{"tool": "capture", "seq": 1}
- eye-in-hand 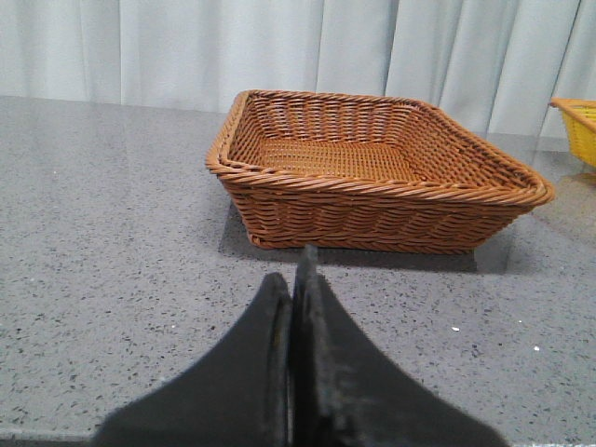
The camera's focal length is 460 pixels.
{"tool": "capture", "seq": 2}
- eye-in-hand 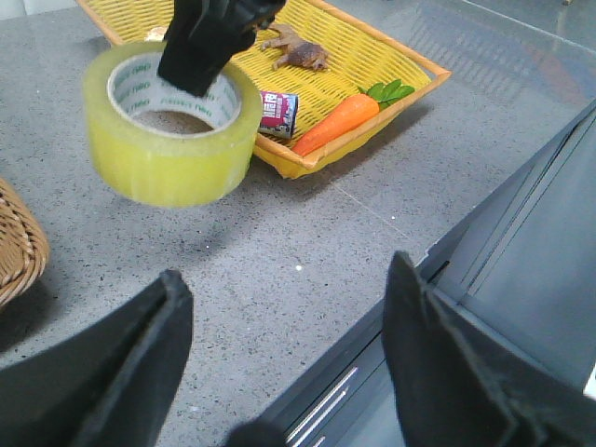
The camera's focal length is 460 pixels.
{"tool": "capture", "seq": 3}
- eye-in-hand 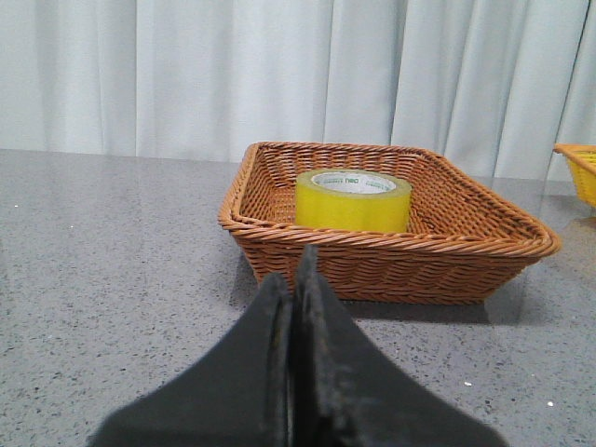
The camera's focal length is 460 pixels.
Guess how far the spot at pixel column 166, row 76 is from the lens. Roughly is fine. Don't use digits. seven hundred thirty-six millimetres
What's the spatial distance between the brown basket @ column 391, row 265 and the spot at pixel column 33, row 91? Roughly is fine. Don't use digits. six hundred eighty-nine millimetres
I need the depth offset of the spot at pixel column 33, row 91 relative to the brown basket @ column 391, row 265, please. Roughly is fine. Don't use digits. four hundred twenty-nine millimetres
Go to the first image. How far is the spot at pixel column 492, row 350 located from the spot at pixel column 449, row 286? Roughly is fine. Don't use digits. sixty-three millimetres
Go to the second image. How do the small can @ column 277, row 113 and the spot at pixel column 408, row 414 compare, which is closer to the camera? the spot at pixel column 408, row 414
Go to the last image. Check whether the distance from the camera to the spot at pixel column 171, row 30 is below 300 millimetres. no
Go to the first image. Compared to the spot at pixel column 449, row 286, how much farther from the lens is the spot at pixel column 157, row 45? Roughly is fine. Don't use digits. four hundred ten millimetres
